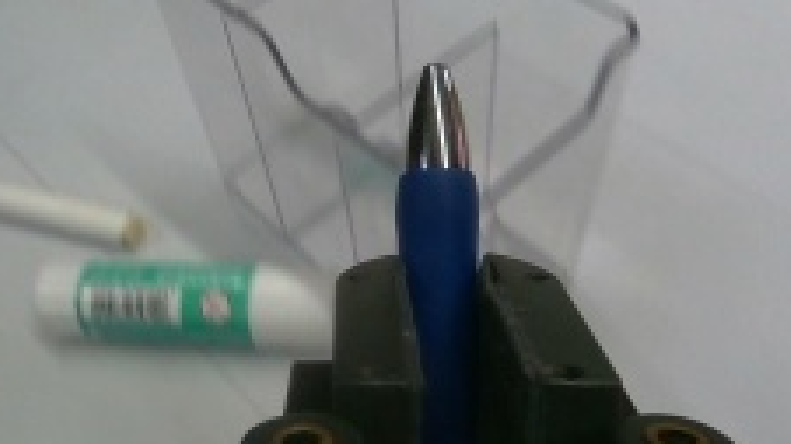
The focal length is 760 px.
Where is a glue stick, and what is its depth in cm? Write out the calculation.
Pixel: (124, 302)
Edges: (181, 346), (187, 262)
Size in the image = √((187 - 181)² + (346 - 262)²) = 84 px
Physical size ≈ 2.6 cm
Distance = focal length × physical size / size in the image = 760 × 2.6 / 84 = 23.5 cm
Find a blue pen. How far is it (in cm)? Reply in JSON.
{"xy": [439, 187], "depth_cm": 9.3}
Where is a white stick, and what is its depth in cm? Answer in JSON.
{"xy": [92, 222], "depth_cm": 27.4}
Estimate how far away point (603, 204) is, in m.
0.27
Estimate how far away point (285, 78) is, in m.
0.19
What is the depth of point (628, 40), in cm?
17.1
